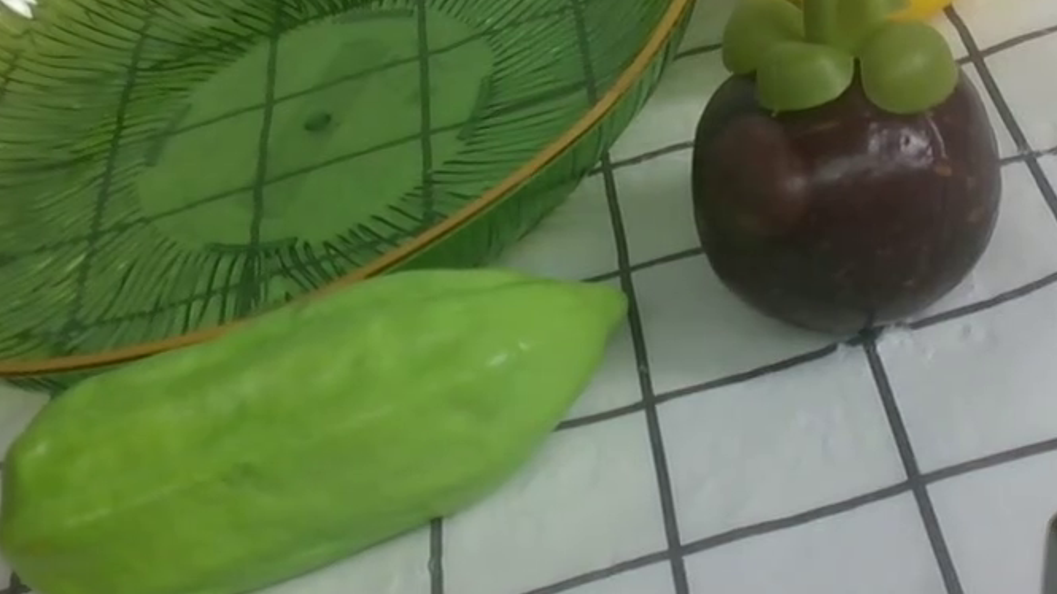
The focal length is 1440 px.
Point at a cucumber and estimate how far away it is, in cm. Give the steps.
Position in the image: (283, 442)
Opposite edges: (270, 313), (358, 550)
Span in the image = √((358 - 270)² + (550 - 313)²) = 253 px
Physical span ≈ 4.9 cm
Depth = focal length × physical span / span in the image = 1440 × 4.9 / 253 = 27.9 cm
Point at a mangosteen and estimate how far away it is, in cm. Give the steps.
Position in the image: (841, 148)
Opposite edges: (705, 109), (998, 194)
Span in the image = √((998 - 705)² + (194 - 109)²) = 305 px
Physical span ≈ 5.9 cm
Depth = focal length × physical span / span in the image = 1440 × 5.9 / 305 = 27.9 cm
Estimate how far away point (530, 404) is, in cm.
27.5
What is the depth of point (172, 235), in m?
0.39
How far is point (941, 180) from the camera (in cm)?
26.7
